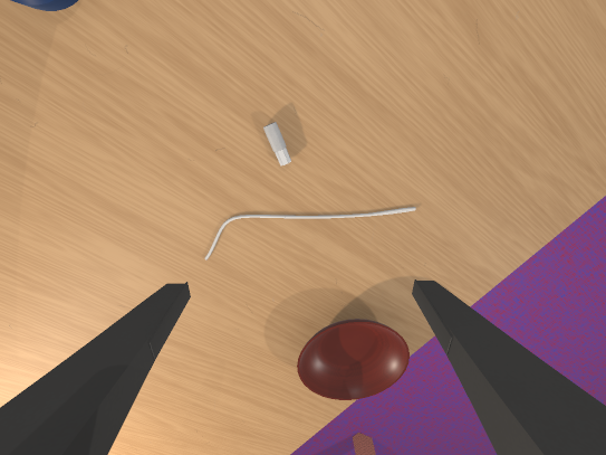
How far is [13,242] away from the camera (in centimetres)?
31.6

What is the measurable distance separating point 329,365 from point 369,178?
0.29 meters

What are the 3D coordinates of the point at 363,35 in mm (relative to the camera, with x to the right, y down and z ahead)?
(53, -168, 241)

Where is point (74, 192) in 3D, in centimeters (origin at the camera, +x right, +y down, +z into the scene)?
(-23.8, -3.6, 29.4)

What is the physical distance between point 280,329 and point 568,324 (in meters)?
2.04

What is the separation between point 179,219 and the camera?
12.24 inches

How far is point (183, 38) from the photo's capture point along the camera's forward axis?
23.9 centimetres

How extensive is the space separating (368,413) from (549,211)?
2.03m

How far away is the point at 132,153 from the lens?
278 millimetres

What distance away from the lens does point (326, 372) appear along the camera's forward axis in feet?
1.35

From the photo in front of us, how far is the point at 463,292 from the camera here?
1.219 ft

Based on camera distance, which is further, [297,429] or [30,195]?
[297,429]

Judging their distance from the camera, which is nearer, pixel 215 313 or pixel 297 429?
pixel 215 313

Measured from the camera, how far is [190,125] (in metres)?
0.27

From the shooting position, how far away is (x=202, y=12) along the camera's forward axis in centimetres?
23.1

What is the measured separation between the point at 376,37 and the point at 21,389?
65.5 cm

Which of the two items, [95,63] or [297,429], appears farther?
[297,429]
